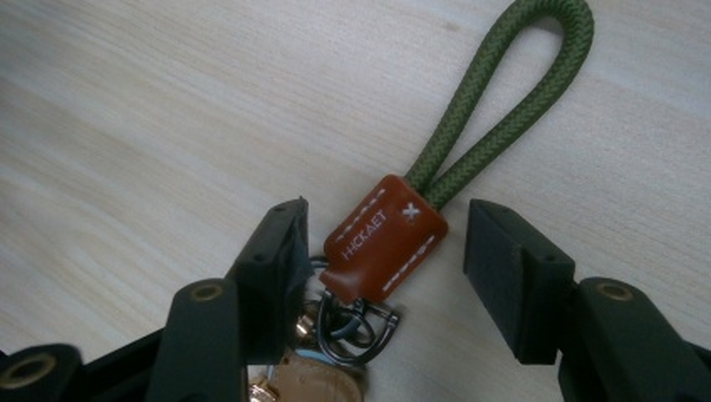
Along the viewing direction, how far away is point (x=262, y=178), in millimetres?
127
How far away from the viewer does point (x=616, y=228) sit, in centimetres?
10.3
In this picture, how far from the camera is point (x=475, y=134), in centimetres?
11.0
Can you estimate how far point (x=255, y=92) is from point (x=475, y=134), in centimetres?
7.4
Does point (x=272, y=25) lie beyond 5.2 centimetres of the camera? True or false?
True.
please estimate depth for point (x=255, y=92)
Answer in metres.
0.125
